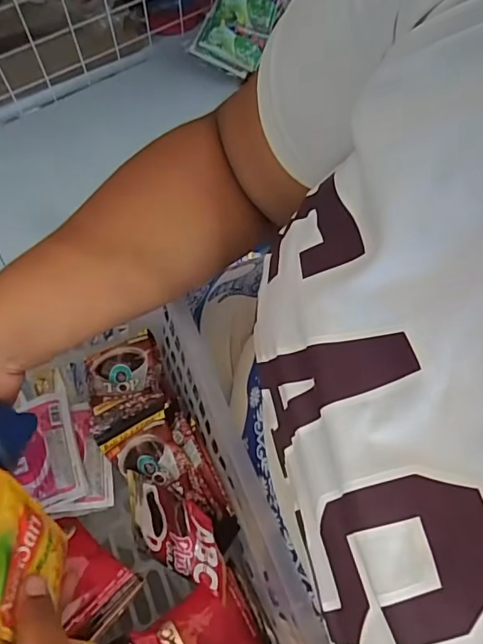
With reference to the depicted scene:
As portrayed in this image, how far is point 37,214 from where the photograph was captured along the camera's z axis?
1003 millimetres

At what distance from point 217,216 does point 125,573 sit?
0.29m

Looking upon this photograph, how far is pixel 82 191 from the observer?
103.8cm

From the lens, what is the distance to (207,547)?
1.270 ft

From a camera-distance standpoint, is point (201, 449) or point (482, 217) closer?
point (482, 217)

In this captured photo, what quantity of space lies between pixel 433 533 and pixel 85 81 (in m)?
0.88

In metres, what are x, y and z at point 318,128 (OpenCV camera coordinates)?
(0.041, -0.102, 0.263)

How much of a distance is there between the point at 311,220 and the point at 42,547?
0.796 ft

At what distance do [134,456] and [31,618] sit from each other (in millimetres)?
172

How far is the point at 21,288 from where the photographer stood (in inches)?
12.12

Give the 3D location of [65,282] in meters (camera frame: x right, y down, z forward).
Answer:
(-0.114, -0.026, 0.319)

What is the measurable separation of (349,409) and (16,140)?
85.6cm

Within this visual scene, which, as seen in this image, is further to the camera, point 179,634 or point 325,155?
point 179,634

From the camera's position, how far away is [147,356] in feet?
1.54

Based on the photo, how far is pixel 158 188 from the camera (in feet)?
1.10

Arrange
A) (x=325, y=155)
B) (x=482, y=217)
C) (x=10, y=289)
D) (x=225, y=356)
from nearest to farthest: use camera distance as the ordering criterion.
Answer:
(x=482, y=217)
(x=325, y=155)
(x=10, y=289)
(x=225, y=356)

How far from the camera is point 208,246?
351 mm

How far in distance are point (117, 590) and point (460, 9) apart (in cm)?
43.0

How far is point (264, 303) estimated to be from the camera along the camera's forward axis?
0.28m

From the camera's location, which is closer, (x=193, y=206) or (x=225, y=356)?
(x=193, y=206)

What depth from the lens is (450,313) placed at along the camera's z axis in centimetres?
18.1

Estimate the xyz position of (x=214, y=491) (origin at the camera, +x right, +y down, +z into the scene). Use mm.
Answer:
(-21, 132, 391)

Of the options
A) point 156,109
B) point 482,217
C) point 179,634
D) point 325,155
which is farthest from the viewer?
point 156,109
